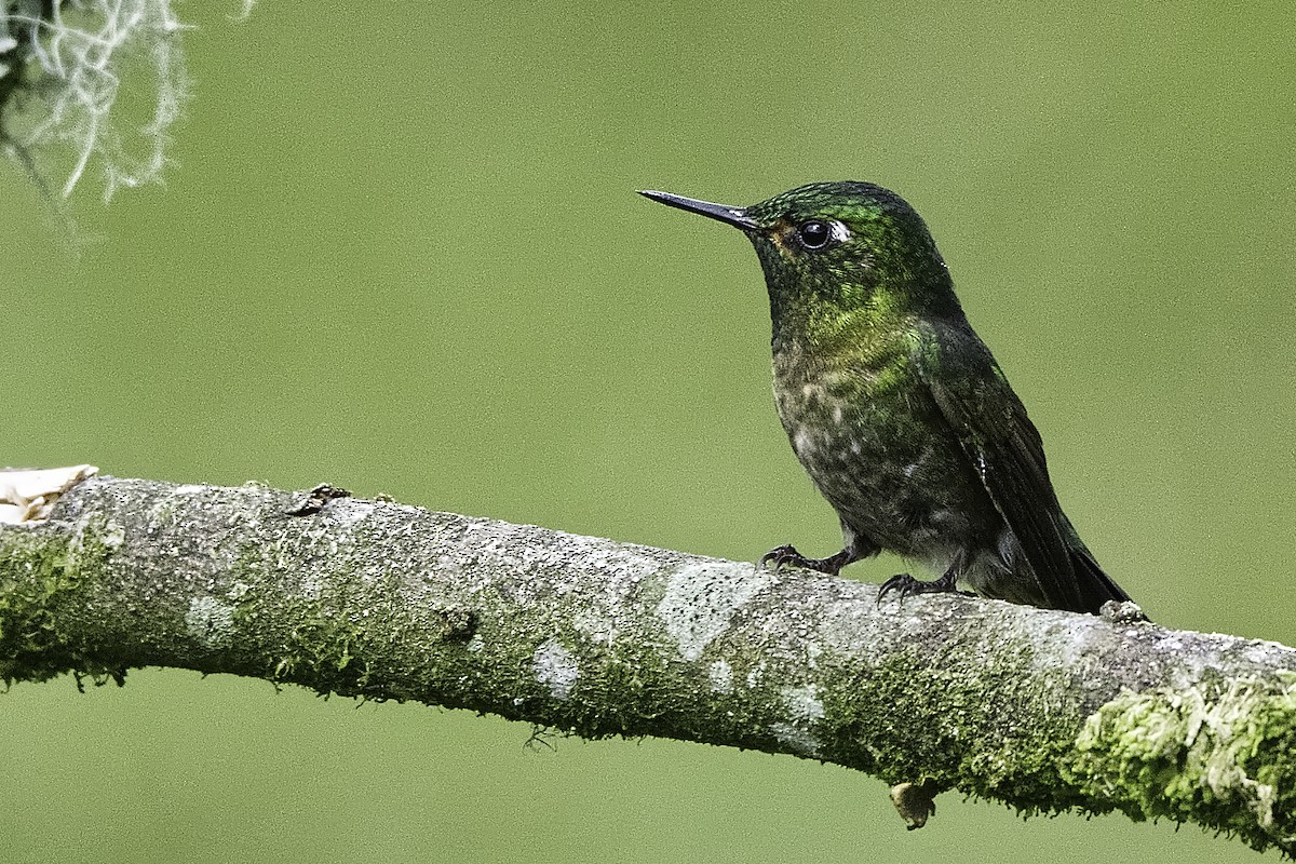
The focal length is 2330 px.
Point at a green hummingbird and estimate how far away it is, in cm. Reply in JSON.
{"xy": [905, 403], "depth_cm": 23.3}
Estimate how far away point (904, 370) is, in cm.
23.4
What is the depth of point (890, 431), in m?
0.234
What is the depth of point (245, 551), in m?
0.196
